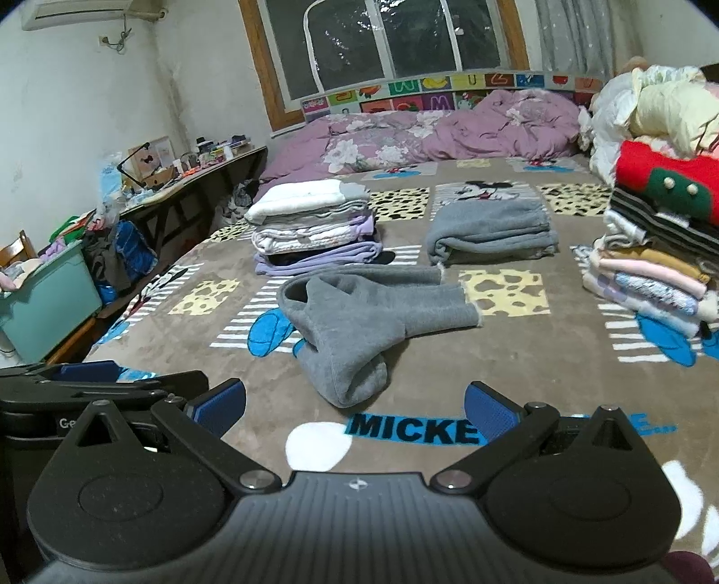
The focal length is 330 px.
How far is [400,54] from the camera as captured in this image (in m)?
1.381

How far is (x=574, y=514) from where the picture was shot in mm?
40

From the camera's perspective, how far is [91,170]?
1291mm

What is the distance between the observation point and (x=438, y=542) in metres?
0.041

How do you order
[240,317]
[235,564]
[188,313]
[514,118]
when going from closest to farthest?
[235,564] → [240,317] → [188,313] → [514,118]

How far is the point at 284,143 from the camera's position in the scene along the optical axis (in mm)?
1839

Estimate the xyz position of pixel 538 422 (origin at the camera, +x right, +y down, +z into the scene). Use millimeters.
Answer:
(48, 31, 74)

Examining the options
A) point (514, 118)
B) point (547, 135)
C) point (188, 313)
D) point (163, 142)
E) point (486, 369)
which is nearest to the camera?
point (486, 369)

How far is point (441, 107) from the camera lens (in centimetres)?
148.3

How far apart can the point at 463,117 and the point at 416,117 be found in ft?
0.792

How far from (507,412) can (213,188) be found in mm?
2393

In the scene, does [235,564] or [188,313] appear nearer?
[235,564]

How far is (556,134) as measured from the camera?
41.85 inches

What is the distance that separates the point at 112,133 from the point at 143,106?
33.1 centimetres

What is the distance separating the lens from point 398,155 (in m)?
1.352

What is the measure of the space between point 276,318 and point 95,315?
3.391 ft

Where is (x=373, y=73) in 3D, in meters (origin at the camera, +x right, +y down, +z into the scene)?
(0.098, -1.227, 1.481)

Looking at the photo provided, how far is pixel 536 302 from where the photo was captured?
43.4 cm

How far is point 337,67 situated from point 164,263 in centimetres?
135.8

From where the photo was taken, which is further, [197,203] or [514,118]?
[197,203]

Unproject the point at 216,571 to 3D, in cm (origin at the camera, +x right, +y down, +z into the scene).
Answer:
(-1.9, 3.8, 3.3)

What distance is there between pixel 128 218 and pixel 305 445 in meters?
1.425
